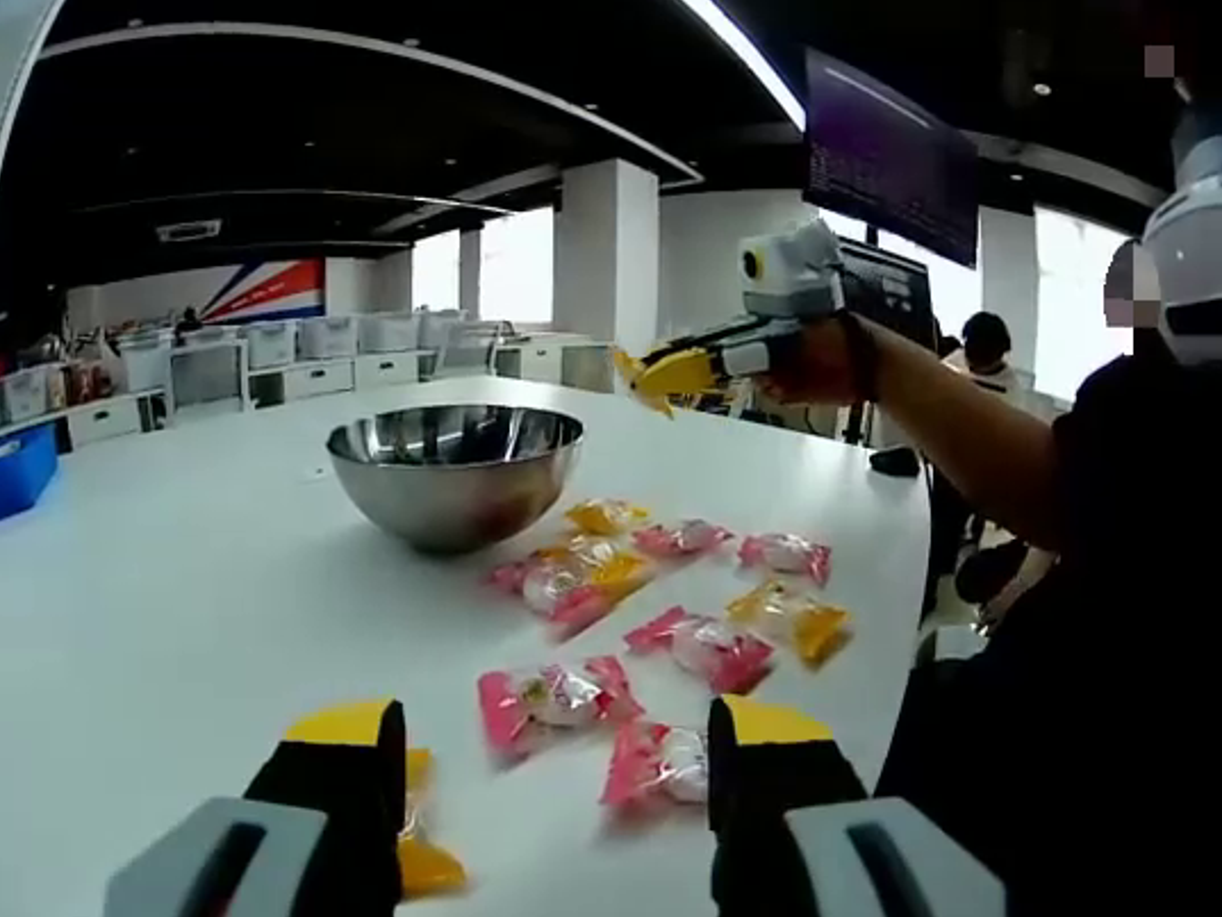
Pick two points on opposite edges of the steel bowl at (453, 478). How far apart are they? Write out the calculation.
Actual span ≈ 15.3 cm
Edge pixels: (340, 478), (565, 478)
Span in pixels = 565 - 340 = 225 px
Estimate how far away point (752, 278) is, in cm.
33.5
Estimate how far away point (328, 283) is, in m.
5.980
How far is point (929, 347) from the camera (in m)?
0.850
